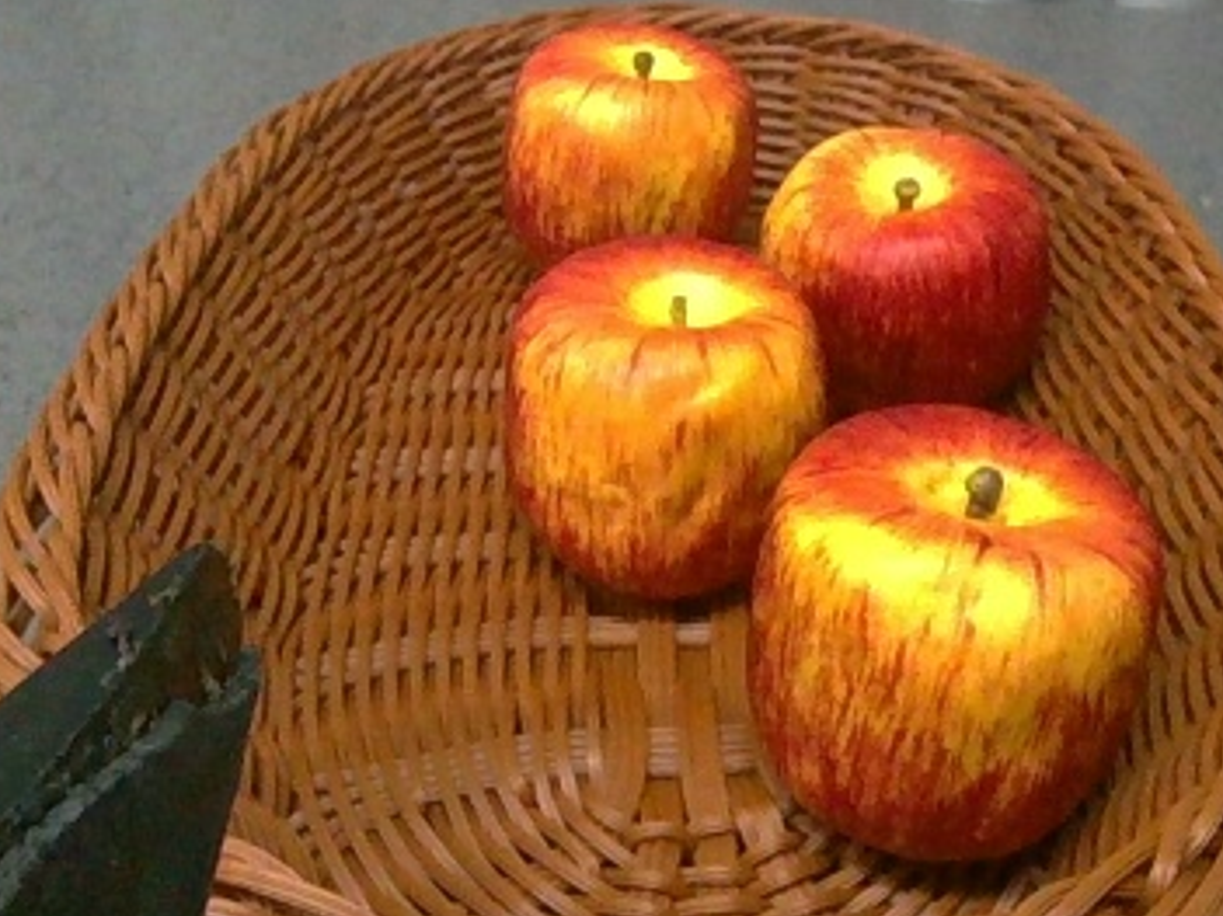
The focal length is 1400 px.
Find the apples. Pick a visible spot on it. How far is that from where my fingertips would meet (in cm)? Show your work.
Where the fingertips would meet: at (812, 520), depth: about 10.2 cm
Apples: at (952, 614), depth: about 20.3 cm
Forward = object depth - fingertip depth = 20.3 - 10.2 = 10.1 cm
Right of the fingertips: about 3.1 cm
Down from the fingertips: about 3.2 cm
Straight-line distance = sqrt(forward^2 + right^2 + down^2) = sqrt(10.1^2 + 3.1^2 + 3.2^2) = 11.0 cm
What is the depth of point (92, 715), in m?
0.077
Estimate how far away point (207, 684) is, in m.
0.089
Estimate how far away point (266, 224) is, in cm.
34.0
